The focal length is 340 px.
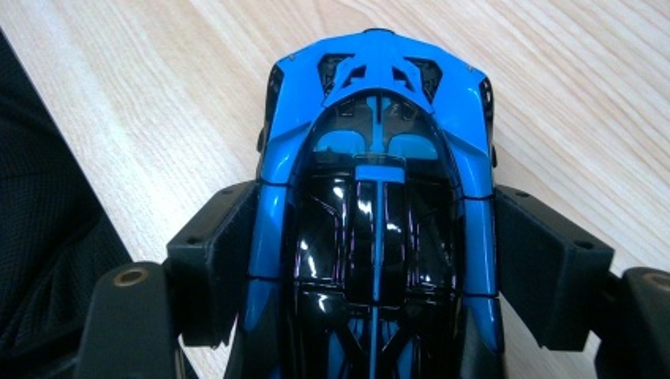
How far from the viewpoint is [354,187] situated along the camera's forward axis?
0.083m

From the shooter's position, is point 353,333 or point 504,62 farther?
point 504,62

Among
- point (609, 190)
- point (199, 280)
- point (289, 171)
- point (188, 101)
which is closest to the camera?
point (199, 280)

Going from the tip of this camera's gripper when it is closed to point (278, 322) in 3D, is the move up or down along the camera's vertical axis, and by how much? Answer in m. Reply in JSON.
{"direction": "down", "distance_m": 0.023}

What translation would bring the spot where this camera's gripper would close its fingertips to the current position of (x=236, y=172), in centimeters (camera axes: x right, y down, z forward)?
(-4.8, -1.3, 2.5)

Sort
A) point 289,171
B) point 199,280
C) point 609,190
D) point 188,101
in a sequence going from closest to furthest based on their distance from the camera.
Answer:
point 199,280, point 289,171, point 609,190, point 188,101

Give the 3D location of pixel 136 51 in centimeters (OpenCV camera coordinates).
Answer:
(-9.1, -6.3, 15.7)

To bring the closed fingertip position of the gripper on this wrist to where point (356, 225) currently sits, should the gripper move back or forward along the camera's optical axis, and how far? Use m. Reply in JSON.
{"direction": "back", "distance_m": 0.032}

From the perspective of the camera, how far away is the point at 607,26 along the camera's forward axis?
144mm

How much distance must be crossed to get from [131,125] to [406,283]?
0.437 feet

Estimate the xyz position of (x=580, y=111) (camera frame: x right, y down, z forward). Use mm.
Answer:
(97, -31, 135)

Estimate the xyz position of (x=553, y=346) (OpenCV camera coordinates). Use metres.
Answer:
(0.045, 0.033, 0.071)

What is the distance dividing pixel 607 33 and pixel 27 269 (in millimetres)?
301

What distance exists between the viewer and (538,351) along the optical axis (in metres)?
0.113

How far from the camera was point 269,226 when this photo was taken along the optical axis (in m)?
0.083

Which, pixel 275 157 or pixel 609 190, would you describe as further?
pixel 609 190

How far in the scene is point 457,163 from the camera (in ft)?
0.281

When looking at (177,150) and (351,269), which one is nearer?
(351,269)

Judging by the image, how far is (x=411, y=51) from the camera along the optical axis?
0.094m

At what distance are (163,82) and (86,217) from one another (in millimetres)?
107

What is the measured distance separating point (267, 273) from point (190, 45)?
0.125m

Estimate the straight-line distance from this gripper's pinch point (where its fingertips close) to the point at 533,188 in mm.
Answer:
68

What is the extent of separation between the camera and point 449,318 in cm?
7.8

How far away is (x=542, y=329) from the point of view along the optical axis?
0.071 meters

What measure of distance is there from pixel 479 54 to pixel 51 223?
0.239 meters

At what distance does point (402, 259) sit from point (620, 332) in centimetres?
4.1

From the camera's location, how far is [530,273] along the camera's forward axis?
7.4cm
